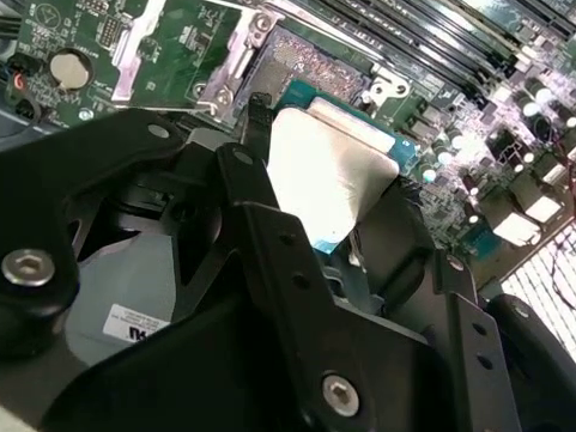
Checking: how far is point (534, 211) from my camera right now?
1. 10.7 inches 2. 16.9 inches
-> 1.
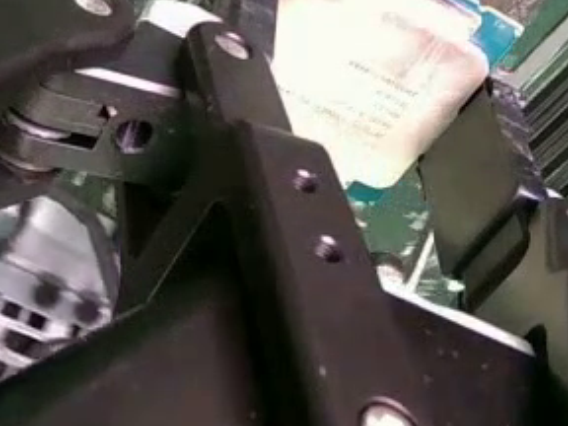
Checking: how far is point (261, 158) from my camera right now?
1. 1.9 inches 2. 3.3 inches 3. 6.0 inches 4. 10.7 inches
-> 2.
